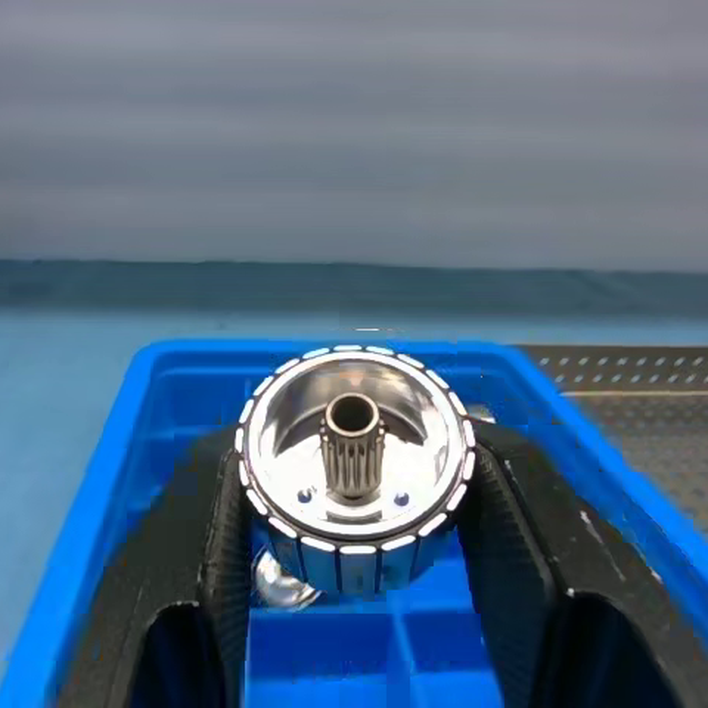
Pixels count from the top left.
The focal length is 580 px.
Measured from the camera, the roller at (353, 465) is 0.08 meters away.
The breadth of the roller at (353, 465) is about 0.03 meters.
